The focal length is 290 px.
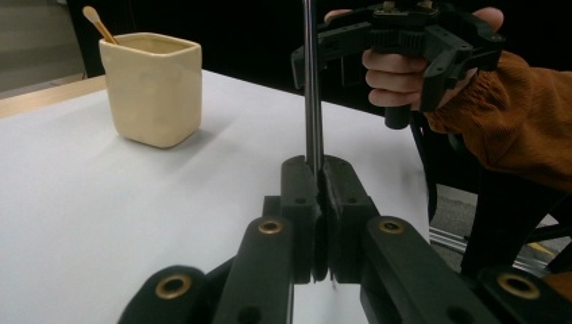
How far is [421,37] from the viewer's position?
204mm

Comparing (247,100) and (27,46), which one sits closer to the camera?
(247,100)

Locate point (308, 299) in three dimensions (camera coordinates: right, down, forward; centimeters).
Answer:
(1.7, 9.9, 21.0)

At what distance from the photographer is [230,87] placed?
1.805 ft

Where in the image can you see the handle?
(312, 88)

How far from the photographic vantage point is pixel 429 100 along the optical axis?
162 mm

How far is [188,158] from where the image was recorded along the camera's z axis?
0.335 metres

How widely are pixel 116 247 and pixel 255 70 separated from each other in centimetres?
71.9

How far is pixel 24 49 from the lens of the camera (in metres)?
1.229

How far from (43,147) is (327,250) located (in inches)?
13.92

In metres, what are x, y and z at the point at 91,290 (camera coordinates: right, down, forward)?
(-0.128, 0.085, 0.190)

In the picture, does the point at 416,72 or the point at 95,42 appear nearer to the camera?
the point at 416,72

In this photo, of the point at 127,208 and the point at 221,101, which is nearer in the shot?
the point at 127,208

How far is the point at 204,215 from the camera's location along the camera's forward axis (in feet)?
0.868

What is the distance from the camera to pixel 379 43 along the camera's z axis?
0.224m

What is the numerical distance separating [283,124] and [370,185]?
16.8 centimetres

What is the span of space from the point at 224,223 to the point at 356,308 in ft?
0.419

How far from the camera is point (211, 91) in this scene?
20.38 inches
